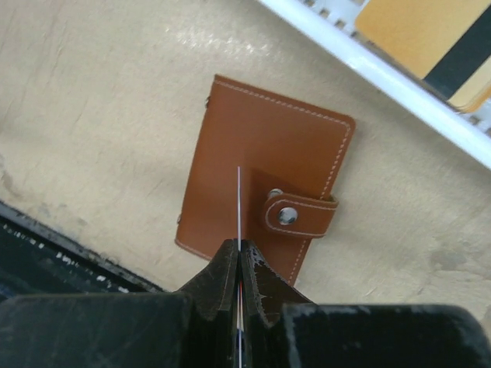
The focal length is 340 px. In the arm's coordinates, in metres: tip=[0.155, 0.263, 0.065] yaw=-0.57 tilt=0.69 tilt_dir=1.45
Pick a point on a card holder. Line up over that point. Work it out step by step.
Card holder: pixel (269, 133)
Going straight down, the gripper lands at: (262, 228)
Error right in the image ~ 0.001 m
Error up in the image ~ 0.050 m
Image right, in the arm's axes = (cos(yaw), sin(yaw)) = (cos(-0.57), sin(-0.57)) = (0.842, -0.540)
Image up, in the arm's axes = (-sin(yaw), cos(yaw)) = (0.540, 0.842)
Move = error right * image right + error up * image up = 0.001 * (0.842, -0.540) + 0.050 * (0.540, 0.842) = (0.028, 0.042) m
New position = tip + move = (0.155, 0.263) + (0.028, 0.042) = (0.183, 0.305) m
Length of the move = sqrt(0.028**2 + 0.042**2) = 0.050 m
Already lined up (within 0.02 m)? 0.050 >= 0.02, so no
